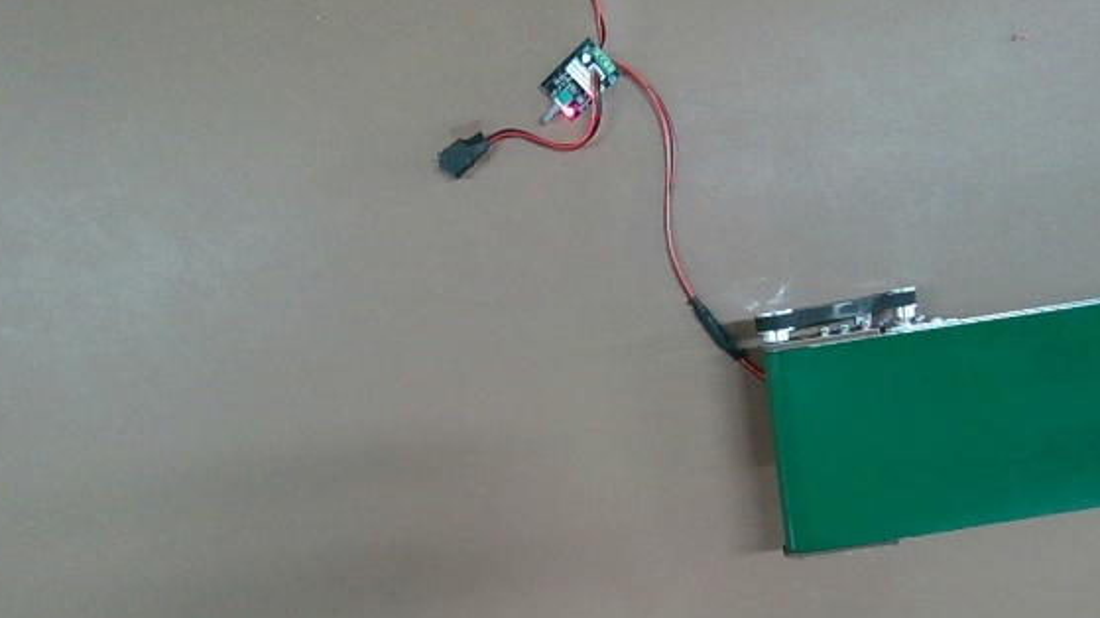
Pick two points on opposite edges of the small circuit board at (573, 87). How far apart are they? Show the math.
Physical size ≈ 6.5 cm
Edges: (541, 120), (605, 56)
Size in pixels = √((605 - 541)² + (120 - 56)²) = 91 px
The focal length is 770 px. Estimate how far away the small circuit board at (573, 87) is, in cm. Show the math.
Distance from the camera = focal length · physical size / size in pixels = 770 · 6.5 / 91 = 55.0 cm
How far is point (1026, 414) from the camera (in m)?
0.53
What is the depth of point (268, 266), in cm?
58.7
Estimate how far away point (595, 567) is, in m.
0.63
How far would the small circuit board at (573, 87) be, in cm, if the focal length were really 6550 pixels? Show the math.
Distance from the camera = focal length · physical size / size in pixels = 6550 · 6.5 / 91 = 467.9 cm
